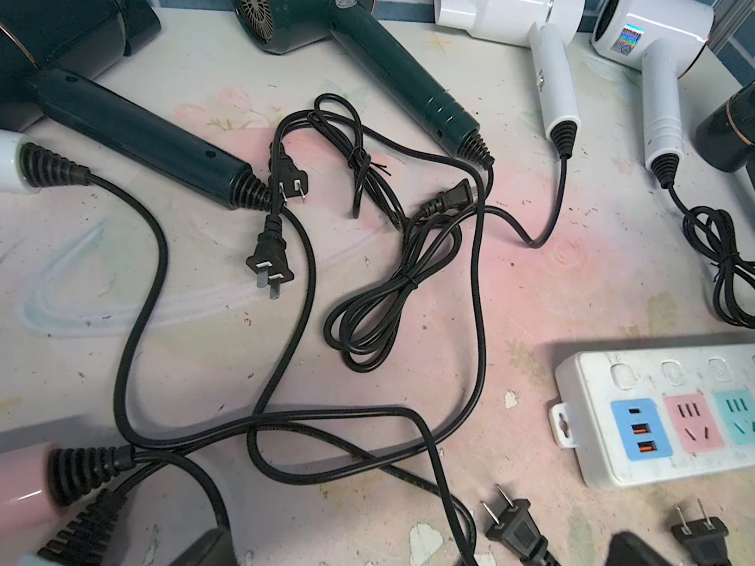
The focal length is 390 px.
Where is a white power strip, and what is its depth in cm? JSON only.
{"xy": [662, 414], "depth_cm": 24.3}
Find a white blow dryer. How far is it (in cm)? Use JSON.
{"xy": [653, 26], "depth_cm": 42.9}
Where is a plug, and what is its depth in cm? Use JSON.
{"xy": [265, 262], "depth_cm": 23.1}
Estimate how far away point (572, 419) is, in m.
0.251
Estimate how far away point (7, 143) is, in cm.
22.1
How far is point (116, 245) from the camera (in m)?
0.242
